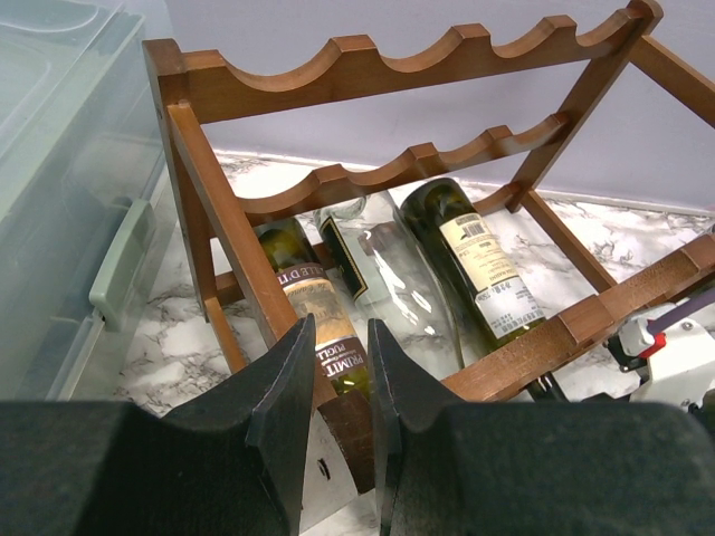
Suppose the lens faces south horizontally: is the white label at (507,304) more to the west or east of the image centre?
A: east
B: west
B

Suppose a hand passes sideways just in front of the lens, blocking the white label at (507,304) later than the wine bottle at (306,285). From which side, right or left, did it enter?
A: left
B: right
A

